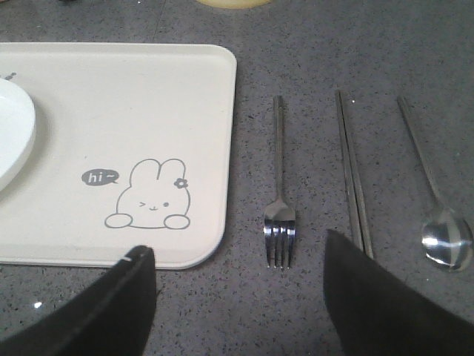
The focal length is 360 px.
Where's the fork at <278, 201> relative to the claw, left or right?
right

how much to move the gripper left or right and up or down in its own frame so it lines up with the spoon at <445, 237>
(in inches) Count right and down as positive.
(6.0, 2.9)

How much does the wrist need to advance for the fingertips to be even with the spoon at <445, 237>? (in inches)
5.6

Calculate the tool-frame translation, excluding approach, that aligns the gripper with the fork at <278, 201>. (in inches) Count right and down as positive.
(1.3, 2.3)

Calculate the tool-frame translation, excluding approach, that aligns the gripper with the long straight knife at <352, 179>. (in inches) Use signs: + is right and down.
(3.7, 1.8)

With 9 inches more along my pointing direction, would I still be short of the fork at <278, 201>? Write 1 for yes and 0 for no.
0

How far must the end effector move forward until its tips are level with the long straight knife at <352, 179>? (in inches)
7.4

